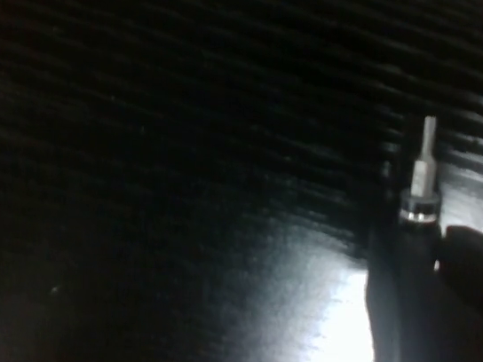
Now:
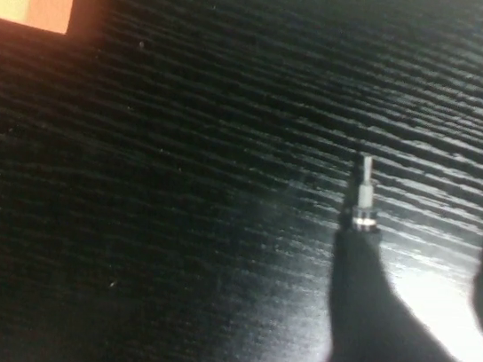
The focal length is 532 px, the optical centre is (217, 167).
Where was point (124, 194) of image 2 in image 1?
[61, 165]
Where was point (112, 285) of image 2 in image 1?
[54, 290]
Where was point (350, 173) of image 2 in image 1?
[404, 132]
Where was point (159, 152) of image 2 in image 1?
[109, 101]
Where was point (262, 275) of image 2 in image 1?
[267, 278]
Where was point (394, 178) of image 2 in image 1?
[476, 140]
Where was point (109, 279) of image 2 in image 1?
[50, 283]
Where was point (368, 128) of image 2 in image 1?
[442, 60]
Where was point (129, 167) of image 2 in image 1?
[64, 124]
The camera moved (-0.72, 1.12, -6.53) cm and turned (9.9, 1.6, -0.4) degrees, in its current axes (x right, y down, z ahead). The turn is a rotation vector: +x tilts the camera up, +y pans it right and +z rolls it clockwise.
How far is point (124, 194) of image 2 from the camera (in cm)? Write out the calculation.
Match in image 1: (61, 165)
Lens distortion: small
Without the rotation = (61, 165) rotated by (-9.9, -1.6, 0.4) degrees = (42, 257)
Disparity in x = 42 − 124 = -82 px
Pixels from centre = 42 − 217 = -175 px
Depth = (focal length × move right − pixels from centre × move ahead) / disparity = (532 × (-0.72) − (-175) × (-6.53)) / (-82) = (-383.04 − 1142.75) / (-82) = -1525.79 / (-82) = 18.6 cm
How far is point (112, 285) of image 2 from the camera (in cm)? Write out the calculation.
Match in image 1: (54, 290)
Lens distortion: small
Without the rotation = (54, 290) rotated by (-9.9, -1.6, 0.4) degrees = (26, 392)
Disparity in y = 392 − 285 = 107 px
Pixels from centre = 392 − 167 = 225 px
Depth = (focal length × move down − pixels from centre × move ahead) / disparity = (532 × 1.12 − 225 × (-6.53)) / 107 = (595.84 − (-1469.25)) / 107 = 2065.09 / 107 = 19.3 cm
